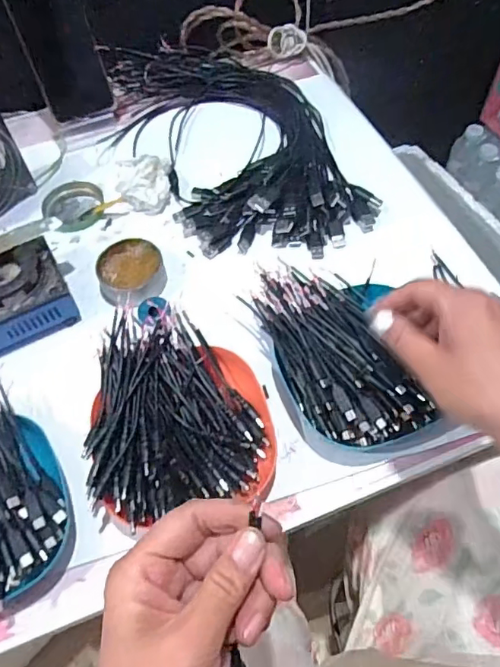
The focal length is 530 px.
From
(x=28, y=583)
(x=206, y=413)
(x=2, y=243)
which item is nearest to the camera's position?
(x=28, y=583)

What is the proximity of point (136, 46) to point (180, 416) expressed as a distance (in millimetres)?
491

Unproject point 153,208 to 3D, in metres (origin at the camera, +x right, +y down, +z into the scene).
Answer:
(-0.104, -0.134, 0.572)

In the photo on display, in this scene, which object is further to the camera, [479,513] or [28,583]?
[479,513]

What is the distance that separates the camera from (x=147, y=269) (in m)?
0.511

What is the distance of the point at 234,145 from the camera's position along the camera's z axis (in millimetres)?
614

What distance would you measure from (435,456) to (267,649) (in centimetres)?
20.1

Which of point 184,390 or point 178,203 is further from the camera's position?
point 178,203

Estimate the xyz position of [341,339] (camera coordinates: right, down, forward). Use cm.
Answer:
(7.3, 0.5, 42.7)

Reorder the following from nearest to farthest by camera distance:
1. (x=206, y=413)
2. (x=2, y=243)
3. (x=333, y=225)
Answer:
(x=206, y=413), (x=2, y=243), (x=333, y=225)

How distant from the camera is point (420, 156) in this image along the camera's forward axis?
0.967 metres

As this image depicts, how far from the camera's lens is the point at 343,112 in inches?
24.51

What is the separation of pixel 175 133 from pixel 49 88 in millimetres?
153

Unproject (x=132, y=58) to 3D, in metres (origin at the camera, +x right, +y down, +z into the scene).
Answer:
(-0.145, -0.338, 0.657)

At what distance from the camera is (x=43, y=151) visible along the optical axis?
24.68 inches

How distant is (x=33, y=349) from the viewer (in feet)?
1.589

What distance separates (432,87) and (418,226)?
1.970 feet

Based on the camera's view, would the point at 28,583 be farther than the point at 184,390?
No

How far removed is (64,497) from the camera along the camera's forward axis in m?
0.395

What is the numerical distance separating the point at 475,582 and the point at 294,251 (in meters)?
0.330

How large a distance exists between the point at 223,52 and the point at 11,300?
1.423 ft

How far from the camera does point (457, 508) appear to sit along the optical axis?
44.4 cm

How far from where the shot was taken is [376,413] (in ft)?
1.269
